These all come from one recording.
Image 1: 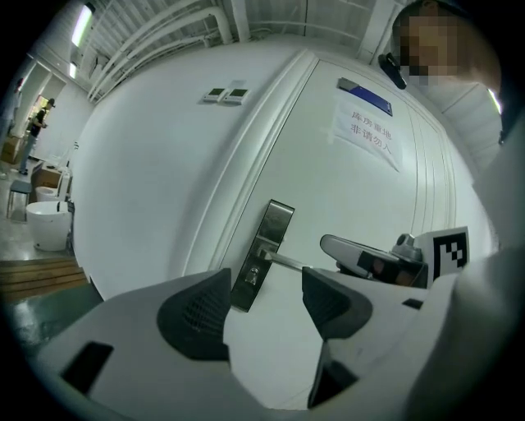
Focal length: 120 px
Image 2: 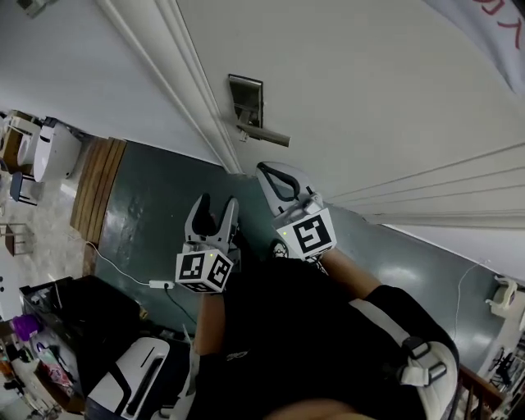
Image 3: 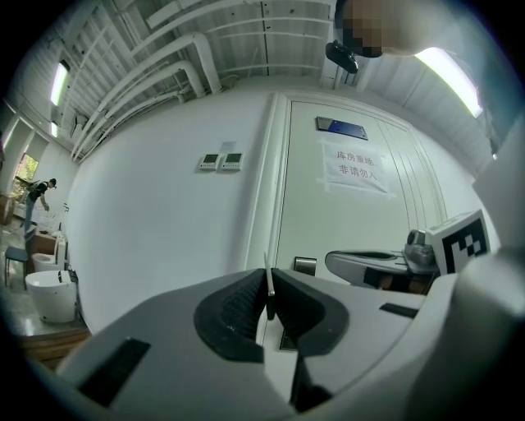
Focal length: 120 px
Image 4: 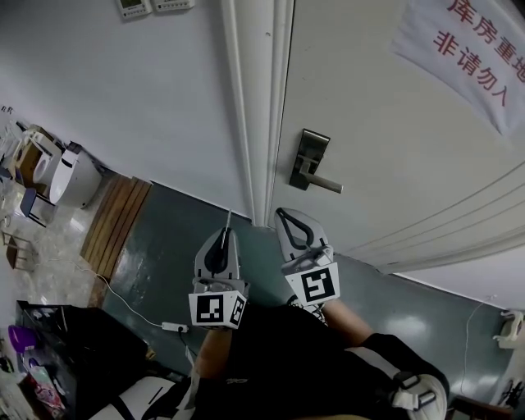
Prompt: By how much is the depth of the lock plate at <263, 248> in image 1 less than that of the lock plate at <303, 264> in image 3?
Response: 0.047 m

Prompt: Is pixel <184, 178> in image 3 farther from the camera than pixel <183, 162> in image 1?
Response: yes

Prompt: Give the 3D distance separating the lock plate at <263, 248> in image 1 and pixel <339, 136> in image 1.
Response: 0.416 m

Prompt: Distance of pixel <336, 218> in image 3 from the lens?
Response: 0.391 m

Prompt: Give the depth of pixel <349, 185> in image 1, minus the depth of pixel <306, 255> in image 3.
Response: -0.052 m

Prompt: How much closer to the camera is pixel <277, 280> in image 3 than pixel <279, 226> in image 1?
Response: 0.220 m

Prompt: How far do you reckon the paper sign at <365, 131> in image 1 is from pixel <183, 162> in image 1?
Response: 0.649 m

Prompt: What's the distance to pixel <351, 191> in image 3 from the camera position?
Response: 0.413 m

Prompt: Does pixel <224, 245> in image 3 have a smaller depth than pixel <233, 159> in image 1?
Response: no

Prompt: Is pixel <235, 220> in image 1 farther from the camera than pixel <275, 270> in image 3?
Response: yes

